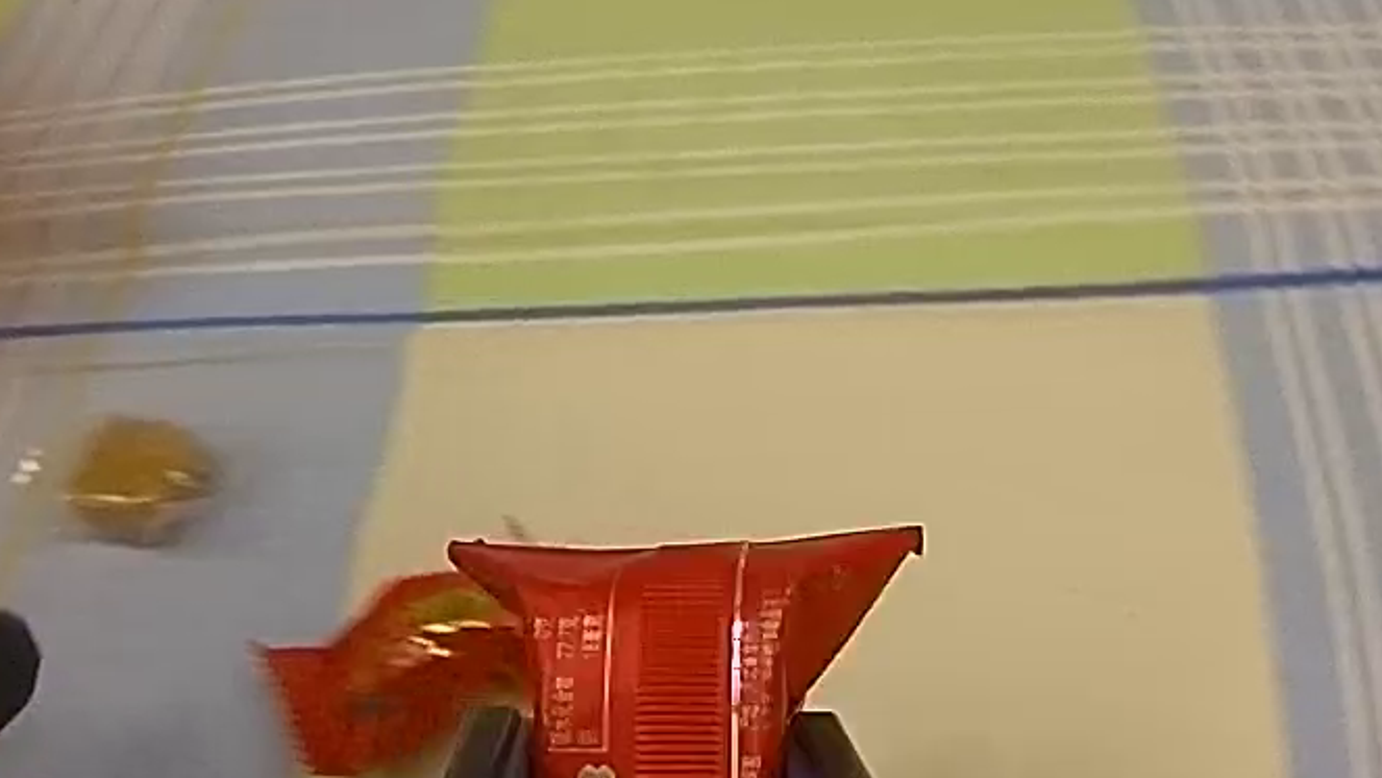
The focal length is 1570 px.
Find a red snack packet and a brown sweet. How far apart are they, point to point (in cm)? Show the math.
Red snack packet: at (691, 724), depth ≈ 13.1 cm
Brown sweet: at (132, 482), depth ≈ 26.5 cm
Gap in the image plane ≈ 9.5 cm
Depth gap = 26.5 - 13.1 = 13.4 cm
Straight-line distance = √(gap in the image plane² + depth gap²) = √(9.5² + 13.4²) = 16.4 cm
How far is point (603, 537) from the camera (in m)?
0.252
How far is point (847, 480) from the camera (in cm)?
25.2
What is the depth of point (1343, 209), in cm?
27.5
